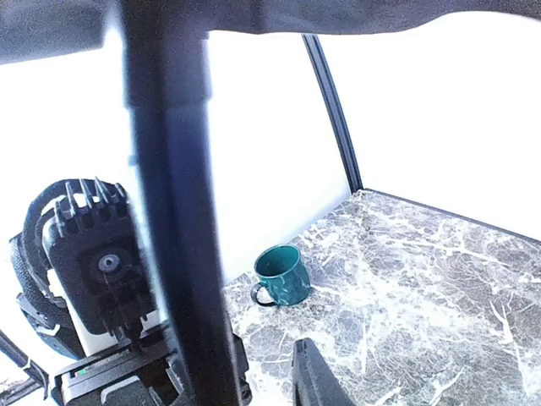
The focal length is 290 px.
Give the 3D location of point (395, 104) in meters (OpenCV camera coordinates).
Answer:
(0.288, -0.216, 0.562)

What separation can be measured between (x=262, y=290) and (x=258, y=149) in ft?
1.02

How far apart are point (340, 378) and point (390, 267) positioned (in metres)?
0.23

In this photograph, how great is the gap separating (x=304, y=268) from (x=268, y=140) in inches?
12.15

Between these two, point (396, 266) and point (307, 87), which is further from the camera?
point (307, 87)

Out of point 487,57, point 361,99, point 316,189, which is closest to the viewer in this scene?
point 487,57

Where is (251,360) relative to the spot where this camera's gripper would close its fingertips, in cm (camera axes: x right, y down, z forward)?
(-1.9, 21.0, 34.2)

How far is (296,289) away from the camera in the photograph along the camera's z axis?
50.2cm

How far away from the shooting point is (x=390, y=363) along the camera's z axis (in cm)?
34.2

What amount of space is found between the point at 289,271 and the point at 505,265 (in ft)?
1.29

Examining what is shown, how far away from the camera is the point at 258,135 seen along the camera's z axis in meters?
0.65

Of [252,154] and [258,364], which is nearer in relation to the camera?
[258,364]

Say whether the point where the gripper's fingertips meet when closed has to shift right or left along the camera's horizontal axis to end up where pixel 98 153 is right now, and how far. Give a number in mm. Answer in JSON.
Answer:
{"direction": "left", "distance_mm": 315}

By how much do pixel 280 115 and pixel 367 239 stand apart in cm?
34.7

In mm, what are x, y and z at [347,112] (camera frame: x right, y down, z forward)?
(220, -237, 703)

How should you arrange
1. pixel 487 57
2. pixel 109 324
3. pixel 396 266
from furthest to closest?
1. pixel 396 266
2. pixel 487 57
3. pixel 109 324

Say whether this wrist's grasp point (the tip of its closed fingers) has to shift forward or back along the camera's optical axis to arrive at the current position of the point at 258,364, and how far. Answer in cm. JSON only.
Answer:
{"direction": "forward", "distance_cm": 33.1}

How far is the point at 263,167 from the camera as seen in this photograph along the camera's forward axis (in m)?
0.67

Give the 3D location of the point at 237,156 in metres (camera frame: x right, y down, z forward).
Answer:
(-0.057, -0.103, 0.630)

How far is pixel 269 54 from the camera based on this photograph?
617 mm

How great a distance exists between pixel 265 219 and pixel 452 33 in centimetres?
56.6

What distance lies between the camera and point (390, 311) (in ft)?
1.37

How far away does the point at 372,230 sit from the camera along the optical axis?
61.1 cm

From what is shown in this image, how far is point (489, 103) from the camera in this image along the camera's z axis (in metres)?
0.37

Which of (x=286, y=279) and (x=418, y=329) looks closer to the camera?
(x=418, y=329)

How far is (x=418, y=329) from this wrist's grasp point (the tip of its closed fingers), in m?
0.39

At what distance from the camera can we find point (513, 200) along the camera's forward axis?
0.41m
